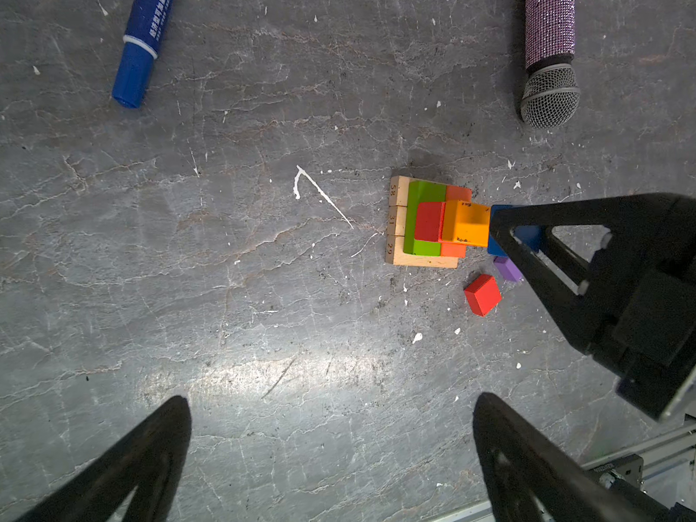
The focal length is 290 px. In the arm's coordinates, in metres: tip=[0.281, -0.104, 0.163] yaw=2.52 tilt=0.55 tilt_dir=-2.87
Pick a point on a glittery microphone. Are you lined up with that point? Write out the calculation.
Glittery microphone: pixel (552, 93)
Where the gripper would land: (262, 306)
Gap right in the image ≈ 0.271 m
Gap up in the image ≈ 0.181 m
Image right, in the arm's axes = (cos(yaw), sin(yaw)) = (cos(2.52), sin(2.52)) = (-0.813, 0.582)
Image up, in the arm's axes = (-sin(yaw), cos(yaw)) = (-0.582, -0.813)
Move = gap right · image right + gap up · image up = 0.271 · (-0.813, 0.582) + 0.181 · (-0.582, -0.813) = (-0.326, 0.011) m
Goal = tip + move = (0.281, -0.104) + (-0.326, 0.011) = (-0.045, -0.093) m
Length of the move = √((-0.326)² + 0.011²) = 0.326 m
Lined up (within 0.02 m)? 0.326 ≥ 0.02, so no
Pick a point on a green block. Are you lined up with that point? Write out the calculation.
Green block: pixel (425, 191)
Where the gripper would land: (262, 306)
Gap right in the image ≈ 0.134 m
Gap up in the image ≈ 0.089 m
Image right, in the arm's axes = (cos(yaw), sin(yaw)) = (cos(2.52), sin(2.52)) = (-0.813, 0.582)
Image up, in the arm's axes = (-sin(yaw), cos(yaw)) = (-0.582, -0.813)
Move = gap right · image right + gap up · image up = 0.134 · (-0.813, 0.582) + 0.089 · (-0.582, -0.813) = (-0.161, 0.006) m
Goal = tip + move = (0.281, -0.104) + (-0.161, 0.006) = (0.120, -0.098) m
Length of the move = √((-0.161)² + 0.006²) = 0.161 m
Lined up (within 0.02 m)? 0.161 ≥ 0.02, so no
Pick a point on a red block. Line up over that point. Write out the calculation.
Red block: pixel (483, 294)
Where the gripper would land: (262, 306)
Gap right in the image ≈ 0.224 m
Gap up in the image ≈ -0.006 m (as if seen from straight overhead; perspective puts the point's pixel above the landing spot)
Image right, in the arm's axes = (cos(yaw), sin(yaw)) = (cos(2.52), sin(2.52)) = (-0.813, 0.582)
Image up, in the arm's axes = (-sin(yaw), cos(yaw)) = (-0.582, -0.813)
Move = gap right · image right + gap up · image up = 0.224 · (-0.813, 0.582) + (-0.006) · (-0.582, -0.813) = (-0.179, 0.135) m
Goal = tip + move = (0.281, -0.104) + (-0.179, 0.135) = (0.102, 0.031) m
Length of the move = √((-0.179)² + 0.135²) = 0.224 m
Already lined up (within 0.02 m)? 0.224 ≥ 0.02, so no
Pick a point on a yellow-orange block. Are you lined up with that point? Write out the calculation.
Yellow-orange block: pixel (465, 216)
Where the gripper would land: (262, 306)
Gap right in the image ≈ 0.135 m
Gap up in the image ≈ 0.066 m
Image right, in the arm's axes = (cos(yaw), sin(yaw)) = (cos(2.52), sin(2.52)) = (-0.813, 0.582)
Image up, in the arm's axes = (-sin(yaw), cos(yaw)) = (-0.582, -0.813)
Move = gap right · image right + gap up · image up = 0.135 · (-0.813, 0.582) + 0.066 · (-0.582, -0.813) = (-0.148, 0.025) m
Goal = tip + move = (0.281, -0.104) + (-0.148, 0.025) = (0.133, -0.079) m
Length of the move = √((-0.148)² + 0.025²) = 0.150 m
Lined up (within 0.02 m)? 0.150 ≥ 0.02, so no
